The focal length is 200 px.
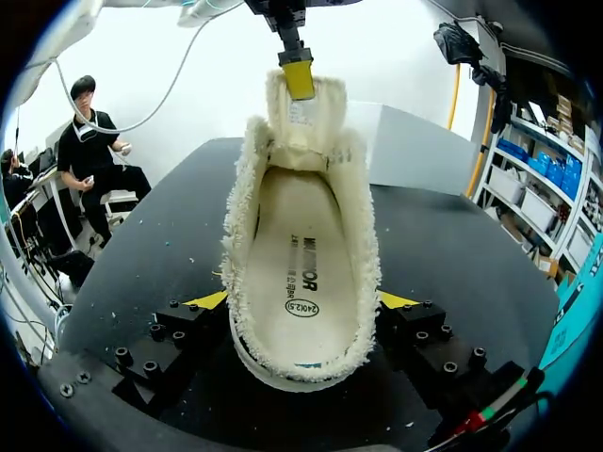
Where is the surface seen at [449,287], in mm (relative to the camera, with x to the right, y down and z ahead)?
(140, 61, 141)

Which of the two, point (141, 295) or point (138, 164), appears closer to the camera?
point (141, 295)

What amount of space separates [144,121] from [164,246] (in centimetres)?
170.7

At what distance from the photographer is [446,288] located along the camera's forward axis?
5.53 inches

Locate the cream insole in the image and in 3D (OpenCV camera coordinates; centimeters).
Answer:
(300, 268), at (-0.1, 2.8, 11.9)

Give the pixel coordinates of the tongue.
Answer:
[303,117]

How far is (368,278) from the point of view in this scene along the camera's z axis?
0.085 meters

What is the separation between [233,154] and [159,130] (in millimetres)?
1372

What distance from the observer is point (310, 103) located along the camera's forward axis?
13.4 centimetres

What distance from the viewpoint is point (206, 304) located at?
8.0cm

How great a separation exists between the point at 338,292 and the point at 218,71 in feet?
5.086

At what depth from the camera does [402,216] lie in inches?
9.61

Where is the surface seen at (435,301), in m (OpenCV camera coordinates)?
(0.112, 0.066, 0.128)

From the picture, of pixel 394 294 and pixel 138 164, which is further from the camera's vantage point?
pixel 138 164

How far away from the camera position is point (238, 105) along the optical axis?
118.6 cm

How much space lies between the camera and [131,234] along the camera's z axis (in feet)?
0.510

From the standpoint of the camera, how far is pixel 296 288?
0.106 meters

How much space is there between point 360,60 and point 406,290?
5.454 ft

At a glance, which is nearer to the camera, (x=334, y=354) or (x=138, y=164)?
(x=334, y=354)
